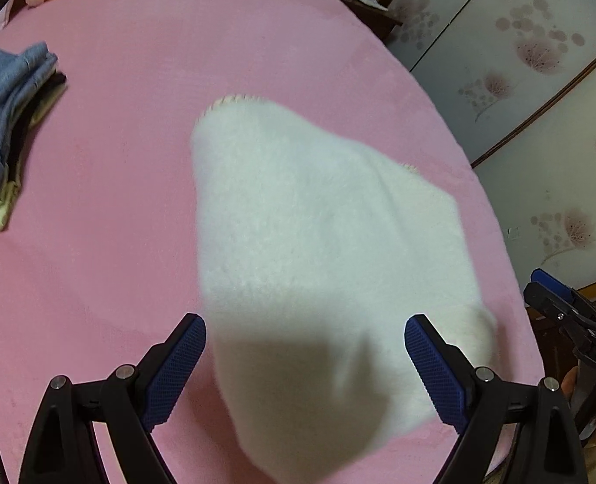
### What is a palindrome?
A palindrome is a word or phrase that reads the same forwards and backwards, such as "level".

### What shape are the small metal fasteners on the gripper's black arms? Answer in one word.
Round

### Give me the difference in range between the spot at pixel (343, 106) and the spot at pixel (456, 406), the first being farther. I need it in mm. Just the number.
323

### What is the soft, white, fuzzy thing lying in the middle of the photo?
It looks like a piece of soft, fluffy fabric, perhaps a folded garment.

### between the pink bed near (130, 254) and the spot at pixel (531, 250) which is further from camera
spot at pixel (531, 250)

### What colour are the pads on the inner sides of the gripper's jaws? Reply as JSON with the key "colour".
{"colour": "dark blue"}

